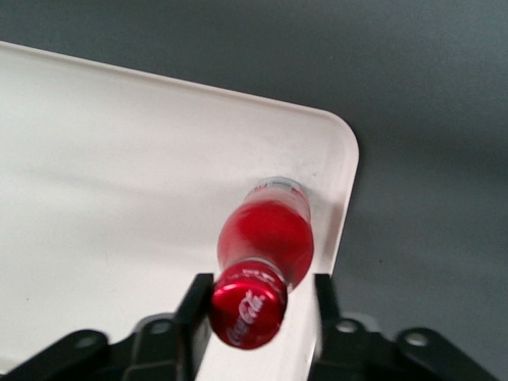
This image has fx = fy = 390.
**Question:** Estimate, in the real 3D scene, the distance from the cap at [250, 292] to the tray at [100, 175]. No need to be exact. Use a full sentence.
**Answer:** The actual distance between the cap at [250, 292] and the tray at [100, 175] is close to 0.24 m.

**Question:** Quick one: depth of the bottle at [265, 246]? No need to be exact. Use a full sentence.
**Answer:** By my estimate, the bottle at [265, 246] is 0.18 m from the camera.

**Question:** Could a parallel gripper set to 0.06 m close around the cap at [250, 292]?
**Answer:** Yep.

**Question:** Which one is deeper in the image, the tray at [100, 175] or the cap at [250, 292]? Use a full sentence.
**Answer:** Comparing the tray at [100, 175] and the cap at [250, 292], the more distant object is the tray.

